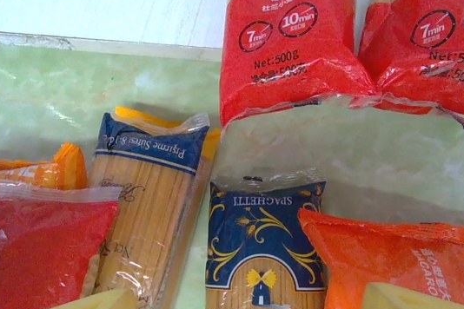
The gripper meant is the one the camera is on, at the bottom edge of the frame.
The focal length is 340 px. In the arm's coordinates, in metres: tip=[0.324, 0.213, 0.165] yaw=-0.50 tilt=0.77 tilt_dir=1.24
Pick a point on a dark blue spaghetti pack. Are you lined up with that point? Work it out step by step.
Dark blue spaghetti pack: at (261, 308)
Where the gripper would land if lowered vertically: (281, 292)
Error right in the picture ≈ -0.012 m
Error up in the picture ≈ -0.009 m
Picture right, in the arm's axes = (cos(yaw), sin(yaw)) = (cos(-0.50), sin(-0.50)) = (0.878, -0.479)
Picture up, in the arm's axes = (-sin(yaw), cos(yaw)) = (0.479, 0.878)
Move = error right × picture right + error up × picture up = -0.012 × (0.878, -0.479) + (-0.009) × (0.479, 0.878) = (-0.015, -0.002) m
Goal = tip + move = (0.324, 0.213) + (-0.015, -0.002) = (0.309, 0.211) m
Length of the move = √((-0.015)² + (-0.002)²) = 0.015 m
Lined up (within 0.02 m)? 0.015 < 0.02, so yes
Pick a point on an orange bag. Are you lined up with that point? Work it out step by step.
Orange bag: at (433, 265)
Where the gripper would land if lowered vertically: (281, 292)
Error right in the picture ≈ 0.084 m
Error up in the picture ≈ 0.013 m
Picture right, in the arm's axes = (cos(yaw), sin(yaw)) = (cos(-0.50), sin(-0.50)) = (0.878, -0.479)
Picture up, in the arm's axes = (-sin(yaw), cos(yaw)) = (0.479, 0.878)
Move = error right × picture right + error up × picture up = 0.084 × (0.878, -0.479) + 0.013 × (0.479, 0.878) = (0.080, -0.029) m
Goal = tip + move = (0.324, 0.213) + (0.080, -0.029) = (0.404, 0.184) m
Length of the move = √(0.080² + (-0.029)²) = 0.085 m
Lined up (within 0.02 m)? 0.085 ≥ 0.02, so no
